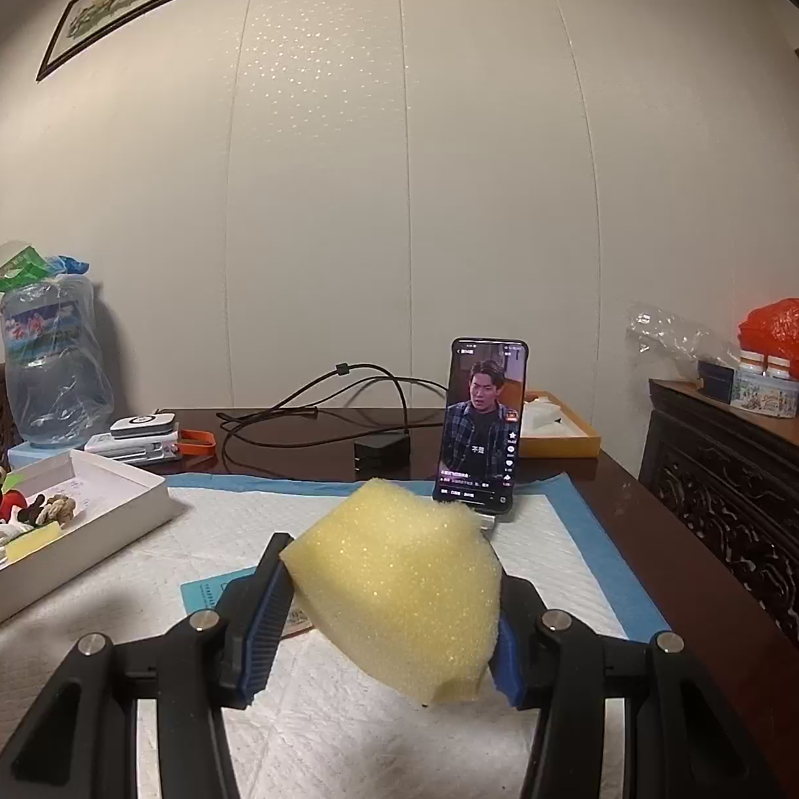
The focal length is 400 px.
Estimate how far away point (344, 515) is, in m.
0.106
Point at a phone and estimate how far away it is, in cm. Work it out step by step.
Pixel: (489, 369)
Opposite edges: (445, 419), (521, 429)
Size in pixels = √((521 - 445)² + (429 - 419)²) = 77 px
Physical size ≈ 7.2 cm
Distance = focal length × physical size / size in pixels = 400 × 7.2 / 77 = 37.4 cm
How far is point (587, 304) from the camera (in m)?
0.703
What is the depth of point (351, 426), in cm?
67.2
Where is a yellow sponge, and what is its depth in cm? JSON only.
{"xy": [398, 575], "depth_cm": 8.7}
